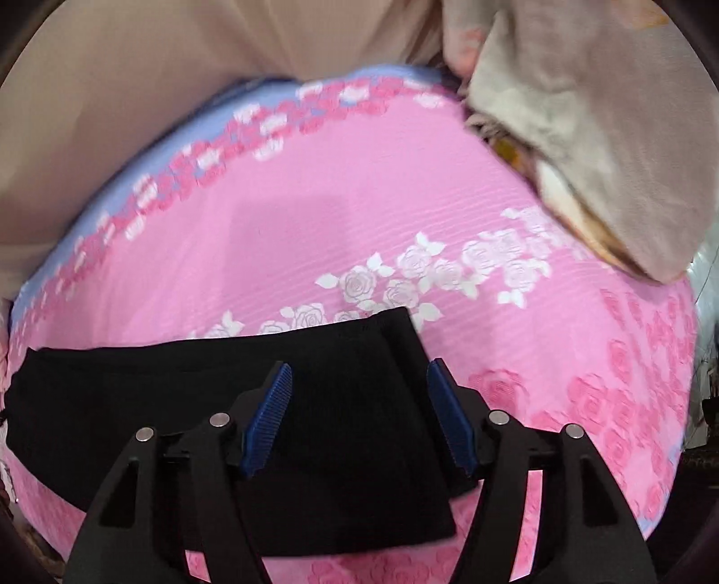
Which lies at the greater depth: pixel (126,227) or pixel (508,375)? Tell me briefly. Farther: pixel (126,227)
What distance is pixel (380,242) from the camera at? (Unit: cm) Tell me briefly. I'd estimate 18.0 centimeters.
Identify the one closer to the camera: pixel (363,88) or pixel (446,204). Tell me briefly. Pixel (446,204) is closer to the camera.
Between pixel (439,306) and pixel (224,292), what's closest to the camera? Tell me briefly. Pixel (439,306) is closer.
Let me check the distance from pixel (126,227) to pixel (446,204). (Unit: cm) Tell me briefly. Best guess: 35.9 centimeters.
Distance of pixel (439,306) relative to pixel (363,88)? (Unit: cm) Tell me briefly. Roughly 27.9 centimeters in a straight line.
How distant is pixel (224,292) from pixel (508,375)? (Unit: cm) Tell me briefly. Straight line: 19.0 centimeters.
